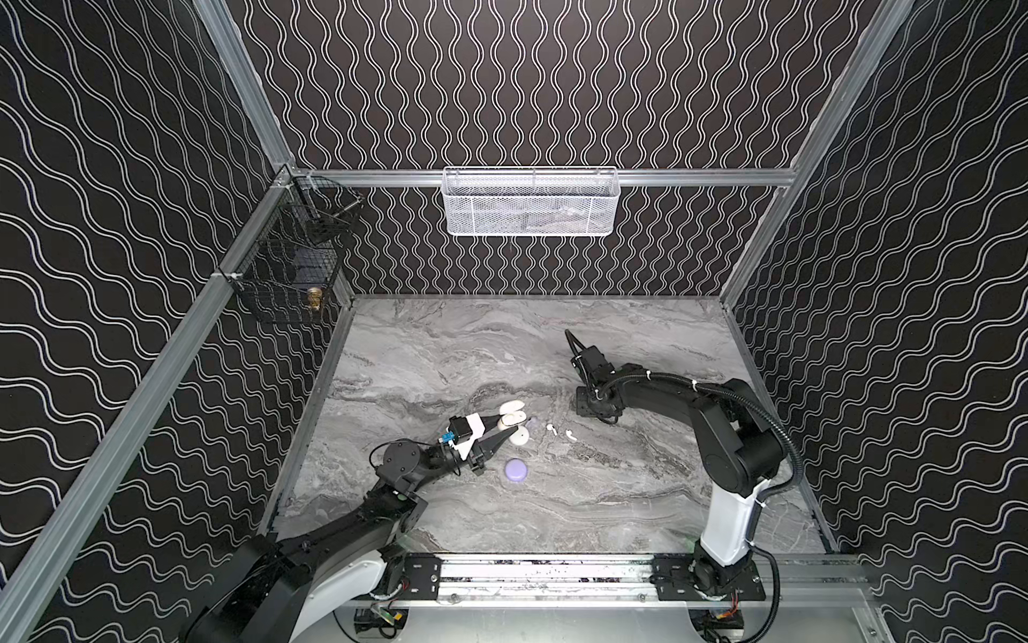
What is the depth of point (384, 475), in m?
0.596
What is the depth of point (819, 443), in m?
0.876
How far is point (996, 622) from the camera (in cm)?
54.4
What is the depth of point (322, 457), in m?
0.915
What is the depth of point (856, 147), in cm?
79.3
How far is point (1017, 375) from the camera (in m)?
0.516
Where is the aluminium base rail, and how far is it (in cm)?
(551, 575), 77.2 cm
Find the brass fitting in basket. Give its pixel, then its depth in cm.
(314, 293), 83.3 cm
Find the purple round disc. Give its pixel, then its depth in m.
(515, 469), 0.886 m
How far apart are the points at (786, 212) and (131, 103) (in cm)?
128.7
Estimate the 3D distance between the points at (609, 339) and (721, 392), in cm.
57.0
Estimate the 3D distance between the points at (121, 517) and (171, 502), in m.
0.079
